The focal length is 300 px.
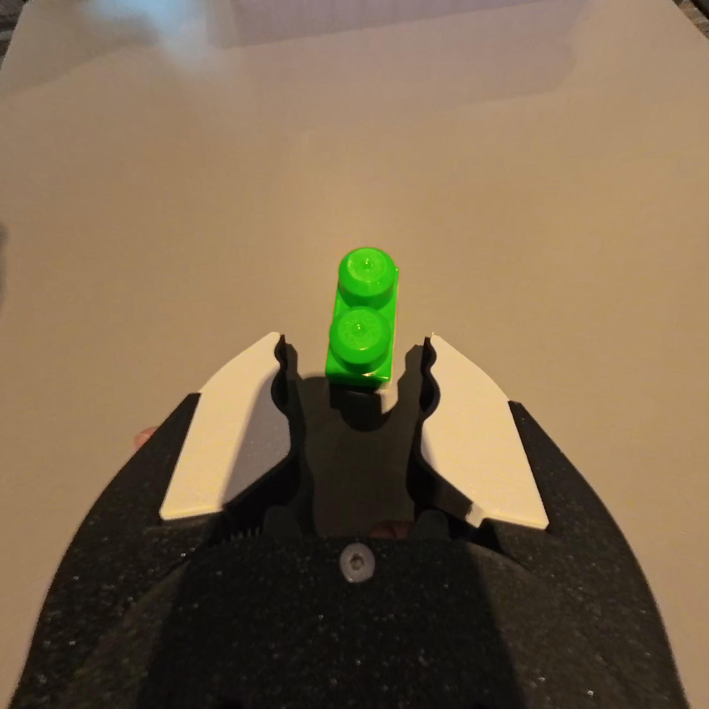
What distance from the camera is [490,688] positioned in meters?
0.038

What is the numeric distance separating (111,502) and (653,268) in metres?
0.263

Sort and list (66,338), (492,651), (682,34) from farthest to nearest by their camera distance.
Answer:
1. (682,34)
2. (66,338)
3. (492,651)

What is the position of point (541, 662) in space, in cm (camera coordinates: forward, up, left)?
(4.1, -4.2, -2.6)

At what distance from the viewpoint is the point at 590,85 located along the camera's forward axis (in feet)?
0.738

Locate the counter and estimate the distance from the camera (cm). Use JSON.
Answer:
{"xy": [153, 230], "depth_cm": 19.6}

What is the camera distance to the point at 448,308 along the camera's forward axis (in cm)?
17.0

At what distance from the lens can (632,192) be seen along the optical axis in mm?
191

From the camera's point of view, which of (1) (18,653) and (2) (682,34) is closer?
(1) (18,653)

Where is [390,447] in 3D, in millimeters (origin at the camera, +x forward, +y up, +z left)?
(147, -46, -18)

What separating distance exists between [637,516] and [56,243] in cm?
35.9

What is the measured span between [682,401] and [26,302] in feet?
1.210

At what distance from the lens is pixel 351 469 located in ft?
0.473

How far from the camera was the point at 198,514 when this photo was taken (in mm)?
60

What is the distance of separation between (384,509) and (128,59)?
0.406 meters

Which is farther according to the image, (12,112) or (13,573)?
(12,112)

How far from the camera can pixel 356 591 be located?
47 mm

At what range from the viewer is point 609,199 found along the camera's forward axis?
0.624 feet
